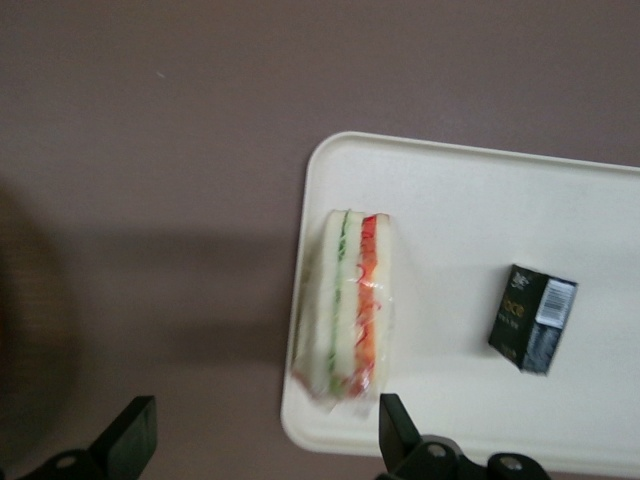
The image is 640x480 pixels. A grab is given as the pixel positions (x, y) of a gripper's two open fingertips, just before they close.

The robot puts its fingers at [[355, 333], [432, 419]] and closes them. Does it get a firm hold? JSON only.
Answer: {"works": false, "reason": "finger_hits_object"}

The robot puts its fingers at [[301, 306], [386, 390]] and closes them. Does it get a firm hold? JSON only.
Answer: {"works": true}

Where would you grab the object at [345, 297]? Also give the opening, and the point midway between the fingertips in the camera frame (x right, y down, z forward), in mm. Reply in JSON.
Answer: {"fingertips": [[298, 290], [403, 308]], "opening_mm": 73, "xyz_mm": [20, 38, 266]}

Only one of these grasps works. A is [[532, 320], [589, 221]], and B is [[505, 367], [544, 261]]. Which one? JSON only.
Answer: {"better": "B", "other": "finger_hits_object"}

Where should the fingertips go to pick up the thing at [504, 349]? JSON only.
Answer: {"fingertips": [[495, 362], [554, 266]]}

